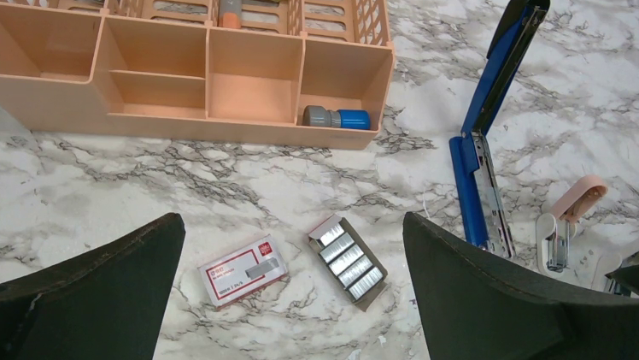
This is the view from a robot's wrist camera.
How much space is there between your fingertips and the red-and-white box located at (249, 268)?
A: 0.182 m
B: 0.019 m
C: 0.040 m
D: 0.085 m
A: 0.182 m
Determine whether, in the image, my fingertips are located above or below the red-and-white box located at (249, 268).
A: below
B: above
B: above
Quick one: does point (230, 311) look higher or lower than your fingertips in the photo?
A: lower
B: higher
A: lower
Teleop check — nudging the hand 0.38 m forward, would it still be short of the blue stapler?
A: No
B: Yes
A: No
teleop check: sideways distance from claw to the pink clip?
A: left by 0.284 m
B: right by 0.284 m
B: right by 0.284 m
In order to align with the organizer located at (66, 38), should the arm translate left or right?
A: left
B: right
A: left
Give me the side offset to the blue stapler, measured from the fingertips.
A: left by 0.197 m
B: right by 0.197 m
B: right by 0.197 m
